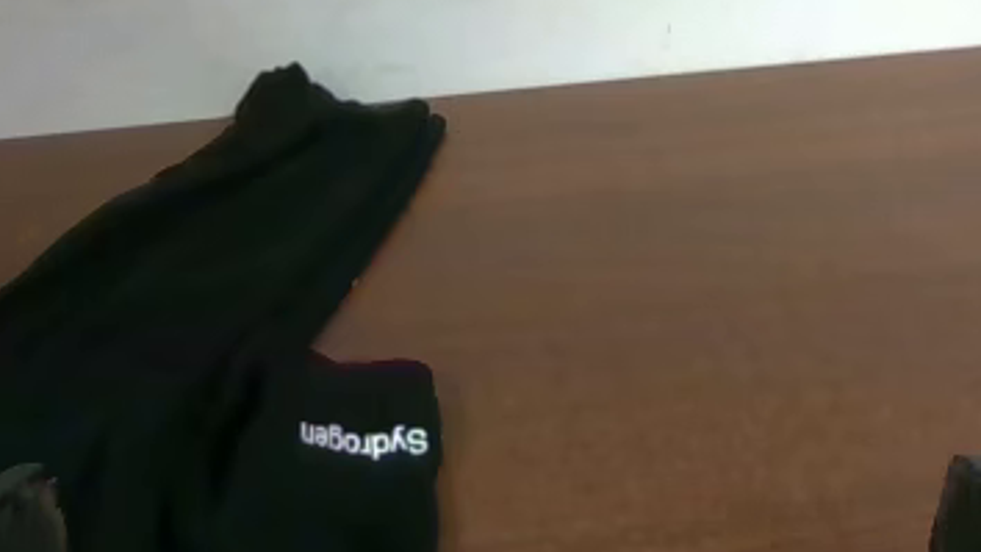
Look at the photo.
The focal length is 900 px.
Measured against the claw, the small white logo lies left.
Measured against the claw, the black garment at column 131, row 373 lies left.
The forward offset of the black garment at column 131, row 373 from the gripper's fingertips along the gripper's pointing direction is 0.21 metres.
The fingertips would draw even with the small white logo after a forward move of 0.18 metres.
